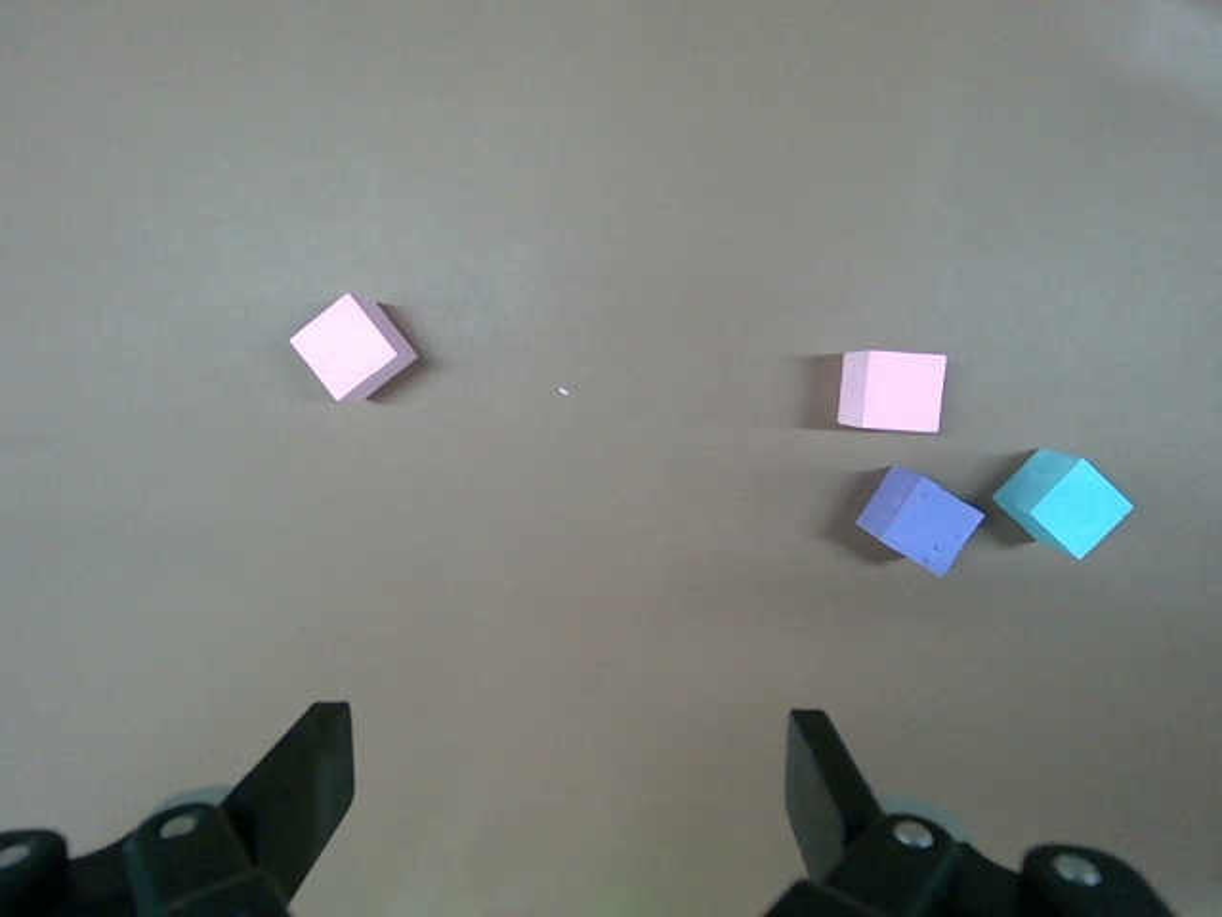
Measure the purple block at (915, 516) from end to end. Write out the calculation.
True size: about 7.7 cm
Edge pixels: (877, 492), (960, 546)
Size in the image = sqrt((960 - 877)^2 + (546 - 492)^2) = 99 px
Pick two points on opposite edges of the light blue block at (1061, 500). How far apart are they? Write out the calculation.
True size: about 8.1 cm
Edge pixels: (1025, 464), (1100, 539)
Size in the image = sqrt((1100 - 1025)^2 + (539 - 464)^2) = 106 px
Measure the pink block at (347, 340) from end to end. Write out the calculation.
True size: about 6.9 cm
Edge pixels: (325, 312), (382, 384)
Size in the image = sqrt((382 - 325)^2 + (384 - 312)^2) = 92 px
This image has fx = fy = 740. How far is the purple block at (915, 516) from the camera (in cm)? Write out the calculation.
Distance from the camera = focal length * true size / size in the image = 740 * 7.7 / 99 = 57.6 cm
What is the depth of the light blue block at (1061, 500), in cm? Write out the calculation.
Distance from the camera = focal length * true size / size in the image = 740 * 8.1 / 106 = 56.5 cm
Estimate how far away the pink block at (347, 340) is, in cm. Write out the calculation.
Distance from the camera = focal length * true size / size in the image = 740 * 6.9 / 92 = 55.5 cm
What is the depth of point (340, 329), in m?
0.570
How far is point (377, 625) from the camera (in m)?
0.658
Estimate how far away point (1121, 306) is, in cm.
61.6
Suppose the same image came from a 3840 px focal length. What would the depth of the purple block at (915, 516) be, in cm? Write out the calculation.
Distance from the camera = focal length * true size / size in the image = 3840 * 7.7 / 99 = 298.7 cm
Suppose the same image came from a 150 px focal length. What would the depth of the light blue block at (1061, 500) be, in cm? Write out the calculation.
Distance from the camera = focal length * true size / size in the image = 150 * 8.1 / 106 = 11.5 cm
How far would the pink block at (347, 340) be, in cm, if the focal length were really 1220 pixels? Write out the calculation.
Distance from the camera = focal length * true size / size in the image = 1220 * 6.9 / 92 = 91.5 cm
